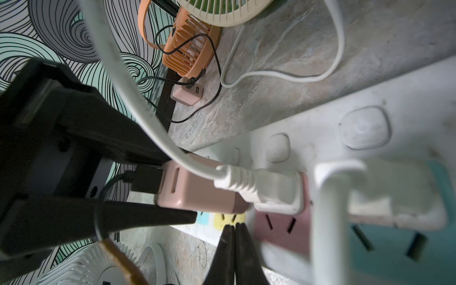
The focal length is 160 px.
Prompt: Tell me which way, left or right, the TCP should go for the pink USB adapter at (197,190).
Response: Left

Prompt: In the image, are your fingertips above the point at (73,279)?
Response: Yes

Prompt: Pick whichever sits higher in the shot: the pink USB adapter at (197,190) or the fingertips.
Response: The pink USB adapter at (197,190)

